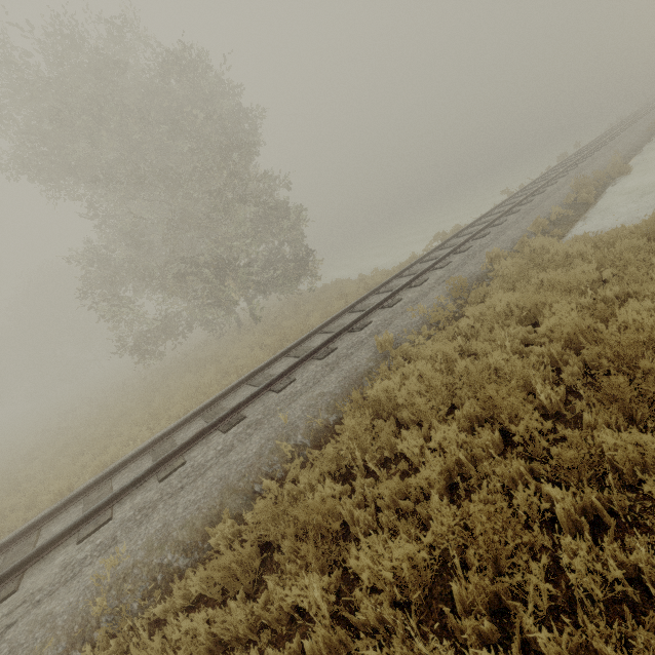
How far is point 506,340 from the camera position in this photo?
5.74 m

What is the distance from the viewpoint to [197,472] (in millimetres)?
6017

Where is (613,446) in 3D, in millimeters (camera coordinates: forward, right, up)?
(3113, 2714, -1125)

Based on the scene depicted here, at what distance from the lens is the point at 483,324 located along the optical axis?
7021mm

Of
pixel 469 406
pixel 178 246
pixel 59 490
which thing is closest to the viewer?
pixel 469 406

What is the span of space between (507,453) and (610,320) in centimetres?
260

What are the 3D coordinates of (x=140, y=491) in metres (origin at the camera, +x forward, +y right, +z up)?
(6.17, -3.51, -3.07)

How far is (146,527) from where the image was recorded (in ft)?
17.2

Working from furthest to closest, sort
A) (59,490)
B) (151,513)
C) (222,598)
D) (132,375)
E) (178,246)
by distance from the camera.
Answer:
1. (132,375)
2. (178,246)
3. (59,490)
4. (151,513)
5. (222,598)

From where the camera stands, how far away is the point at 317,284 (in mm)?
29157

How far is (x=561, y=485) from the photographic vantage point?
3.43 m

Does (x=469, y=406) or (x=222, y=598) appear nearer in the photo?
(x=222, y=598)

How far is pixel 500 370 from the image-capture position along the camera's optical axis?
17.5 ft

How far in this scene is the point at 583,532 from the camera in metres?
2.92

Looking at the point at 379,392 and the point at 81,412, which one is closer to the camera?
the point at 379,392

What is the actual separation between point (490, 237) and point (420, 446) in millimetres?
9995

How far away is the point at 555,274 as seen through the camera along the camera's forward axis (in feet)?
21.1

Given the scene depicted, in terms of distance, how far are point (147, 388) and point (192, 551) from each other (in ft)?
46.0

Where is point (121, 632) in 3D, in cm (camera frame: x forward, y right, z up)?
(409, -256, -380)

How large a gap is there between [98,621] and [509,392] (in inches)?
238

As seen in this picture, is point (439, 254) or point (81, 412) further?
point (81, 412)

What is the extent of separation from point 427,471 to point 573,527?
1.38 m
